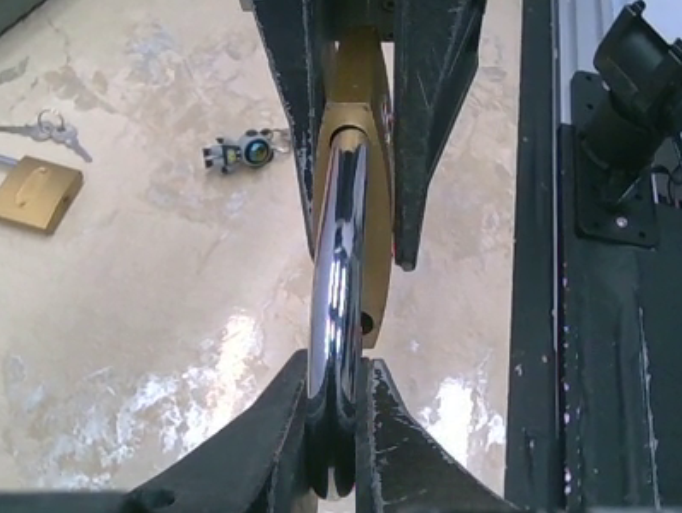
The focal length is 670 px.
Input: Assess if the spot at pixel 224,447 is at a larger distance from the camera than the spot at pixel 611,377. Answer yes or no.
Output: No.
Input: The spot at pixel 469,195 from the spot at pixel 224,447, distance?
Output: 48.8 centimetres or so.
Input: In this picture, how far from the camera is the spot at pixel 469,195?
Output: The depth is 56.0 centimetres.
